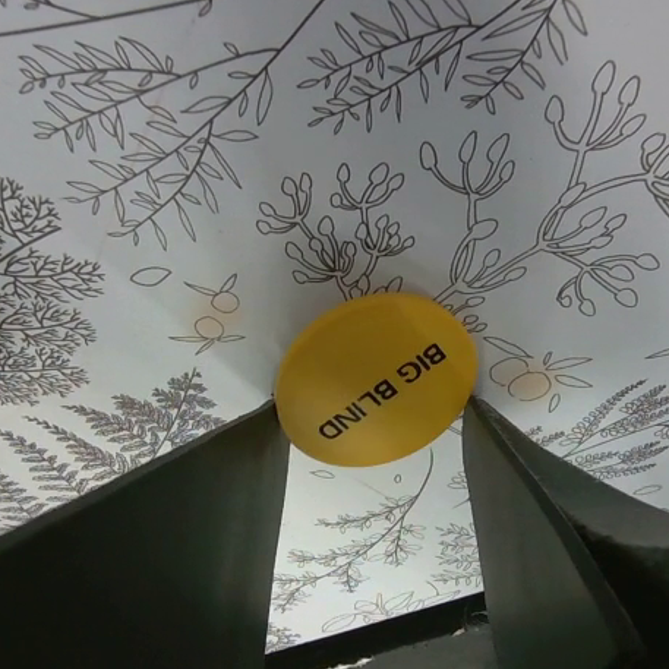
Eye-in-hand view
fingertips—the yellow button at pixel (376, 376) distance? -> 1.9 centimeters.
